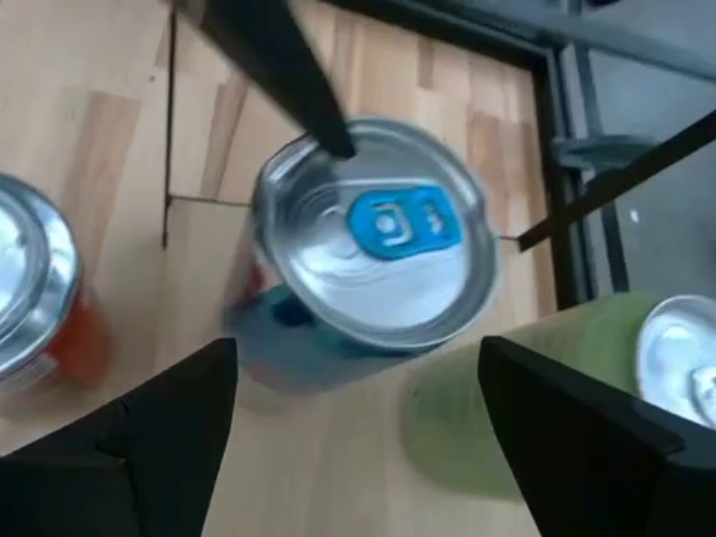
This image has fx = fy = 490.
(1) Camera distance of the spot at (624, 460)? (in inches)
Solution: 2.6 in.
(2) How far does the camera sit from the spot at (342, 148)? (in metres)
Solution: 0.093 m.
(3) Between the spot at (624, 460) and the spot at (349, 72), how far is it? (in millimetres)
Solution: 327 mm.
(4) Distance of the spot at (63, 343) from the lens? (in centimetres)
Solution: 14.0 cm.
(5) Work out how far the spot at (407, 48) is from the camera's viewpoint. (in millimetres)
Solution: 375 mm.
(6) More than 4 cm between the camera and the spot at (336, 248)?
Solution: Yes.
